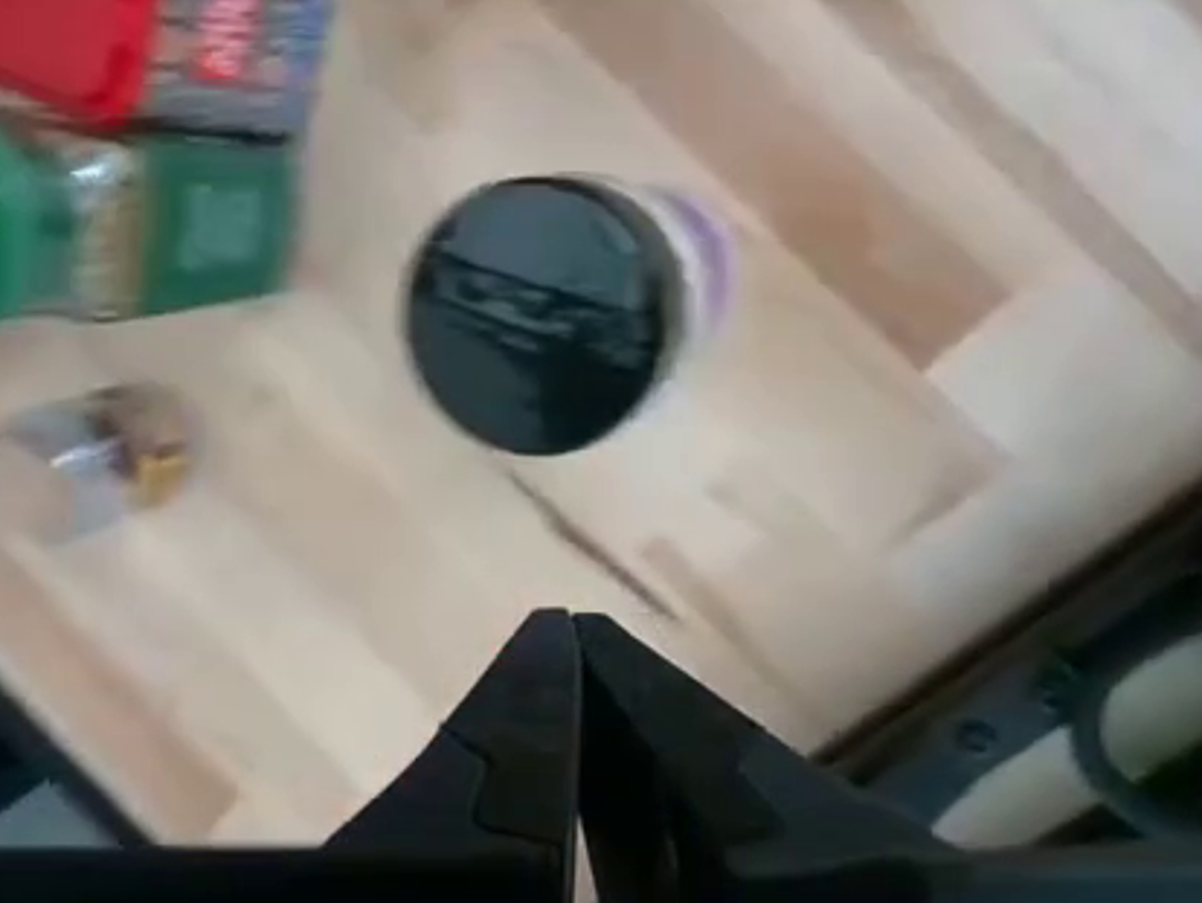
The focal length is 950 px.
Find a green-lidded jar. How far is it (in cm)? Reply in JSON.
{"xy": [45, 219], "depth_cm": 18.5}
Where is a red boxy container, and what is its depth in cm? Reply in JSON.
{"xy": [181, 45], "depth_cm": 20.6}
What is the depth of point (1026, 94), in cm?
21.2
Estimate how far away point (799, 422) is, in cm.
24.9
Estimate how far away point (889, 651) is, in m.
0.26
